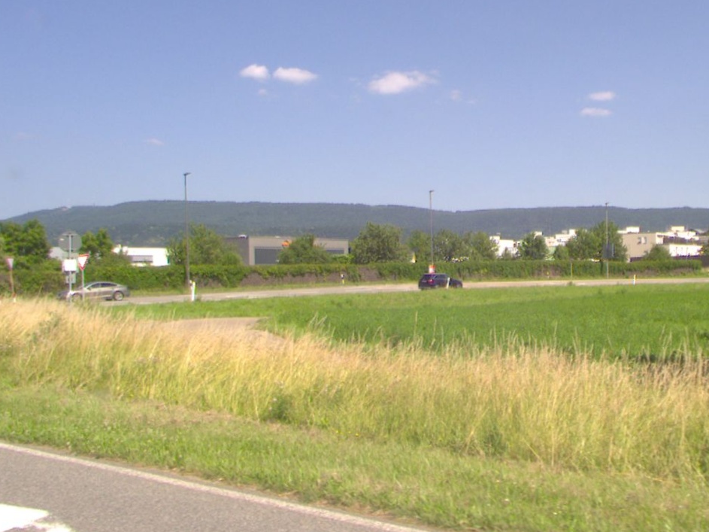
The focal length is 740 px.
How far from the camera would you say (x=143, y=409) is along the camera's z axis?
9294mm

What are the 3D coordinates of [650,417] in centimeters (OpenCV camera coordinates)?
(308, 152, 729)

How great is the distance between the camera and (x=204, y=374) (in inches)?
419

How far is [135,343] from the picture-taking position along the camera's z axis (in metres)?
13.7

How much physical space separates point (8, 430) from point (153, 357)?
2.95m

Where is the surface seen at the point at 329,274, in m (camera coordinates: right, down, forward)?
(-2.32, 0.85, 78.81)

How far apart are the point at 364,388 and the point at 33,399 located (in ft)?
14.2

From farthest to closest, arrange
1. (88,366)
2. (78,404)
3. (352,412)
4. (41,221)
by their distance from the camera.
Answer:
(41,221), (88,366), (78,404), (352,412)

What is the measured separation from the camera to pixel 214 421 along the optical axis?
343 inches

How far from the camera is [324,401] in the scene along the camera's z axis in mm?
8552

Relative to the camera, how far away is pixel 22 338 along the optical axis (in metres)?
14.7

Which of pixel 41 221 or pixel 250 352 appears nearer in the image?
pixel 250 352

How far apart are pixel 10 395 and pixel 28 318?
456cm

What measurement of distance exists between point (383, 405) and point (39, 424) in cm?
358

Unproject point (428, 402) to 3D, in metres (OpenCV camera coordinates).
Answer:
(0.84, 1.45, 8.12)

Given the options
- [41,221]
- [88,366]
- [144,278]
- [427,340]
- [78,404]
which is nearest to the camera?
[78,404]

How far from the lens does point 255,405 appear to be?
30.5 ft

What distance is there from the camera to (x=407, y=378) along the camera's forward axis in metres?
10.2

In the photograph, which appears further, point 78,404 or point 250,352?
point 250,352

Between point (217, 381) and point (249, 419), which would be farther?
point (217, 381)

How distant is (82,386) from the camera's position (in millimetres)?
11338

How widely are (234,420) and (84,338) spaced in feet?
16.6

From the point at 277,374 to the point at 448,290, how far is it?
54172 mm
